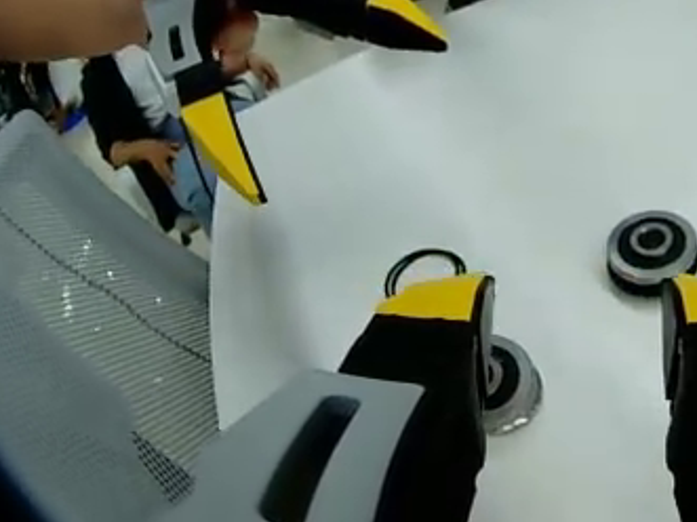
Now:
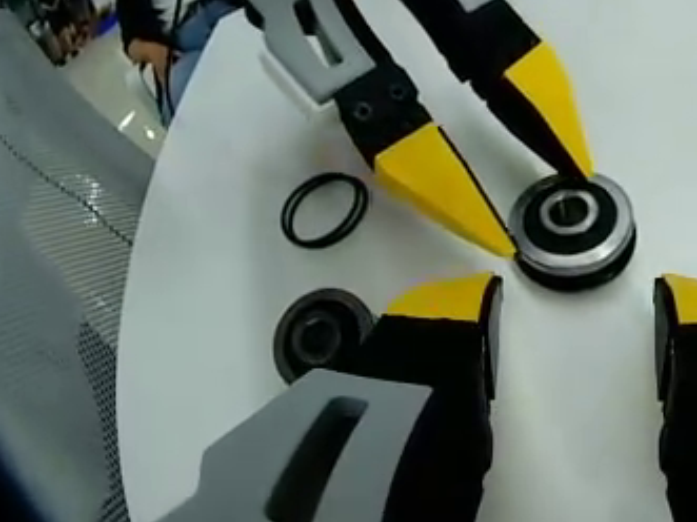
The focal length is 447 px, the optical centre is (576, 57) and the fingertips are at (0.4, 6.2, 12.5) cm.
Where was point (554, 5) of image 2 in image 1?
[541, 79]
